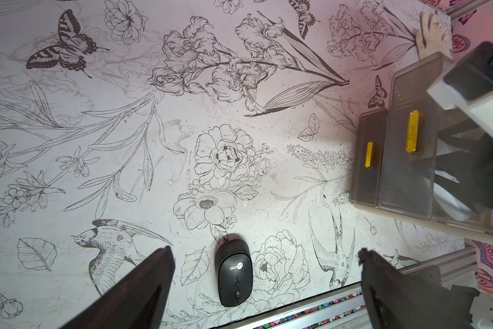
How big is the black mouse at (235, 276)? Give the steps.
Real span ~ 9.9 cm
Edge pixels: (230, 240), (239, 304)
Span in the image = sqrt((239 - 230)**2 + (304 - 240)**2) = 65 px
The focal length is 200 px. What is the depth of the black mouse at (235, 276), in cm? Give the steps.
Distance = focal length * real span / span in the image = 200 * 9.9 / 65 = 30.5 cm
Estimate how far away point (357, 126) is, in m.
0.471
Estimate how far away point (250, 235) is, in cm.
35.3
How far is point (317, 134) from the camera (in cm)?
42.3
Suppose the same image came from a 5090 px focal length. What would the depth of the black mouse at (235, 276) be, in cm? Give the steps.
Distance = focal length * real span / span in the image = 5090 * 9.9 / 65 = 775.2 cm
